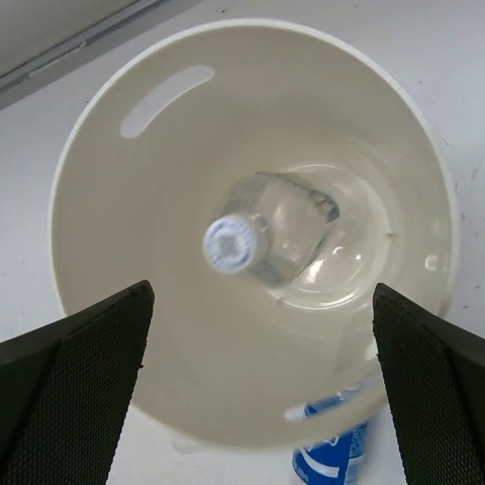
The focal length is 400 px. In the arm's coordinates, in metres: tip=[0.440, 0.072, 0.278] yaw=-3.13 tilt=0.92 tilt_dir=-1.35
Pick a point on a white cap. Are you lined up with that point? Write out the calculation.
White cap: pixel (233, 239)
Spot straight below the gripper: (342, 265)
Gap right in the image ≈ -0.032 m
Gap up in the image ≈ 0.021 m
Image right, in the arm's axes = (cos(yaw), sin(yaw)) = (cos(-3.13), sin(-3.13)) = (-1.000, -0.012)
Image up, in the arm's axes = (-sin(yaw), cos(yaw)) = (0.012, -1.000)
Move = gap right × image right + gap up × image up = -0.032 × (-1.000, -0.012) + 0.021 × (0.012, -1.000) = (0.032, -0.021) m
Goal = tip + move = (0.440, 0.072) + (0.032, -0.021) = (0.472, 0.051) m
Distance to move = √(0.032² + (-0.021)²) = 0.038 m
Lined up (within 0.02 m)? 0.038 ≥ 0.02, so no
